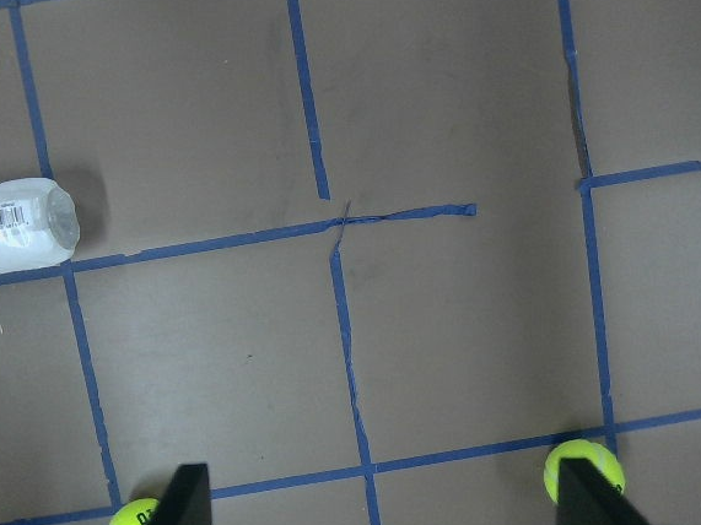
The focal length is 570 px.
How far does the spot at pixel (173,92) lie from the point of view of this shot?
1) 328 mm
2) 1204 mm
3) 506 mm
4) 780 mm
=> 3
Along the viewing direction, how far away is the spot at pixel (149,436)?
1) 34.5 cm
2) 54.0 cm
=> 2
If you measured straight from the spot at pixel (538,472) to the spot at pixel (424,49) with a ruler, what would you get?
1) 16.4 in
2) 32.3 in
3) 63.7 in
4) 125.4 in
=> 1
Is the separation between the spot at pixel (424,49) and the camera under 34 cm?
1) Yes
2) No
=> 2
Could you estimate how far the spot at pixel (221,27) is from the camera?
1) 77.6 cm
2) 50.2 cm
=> 2
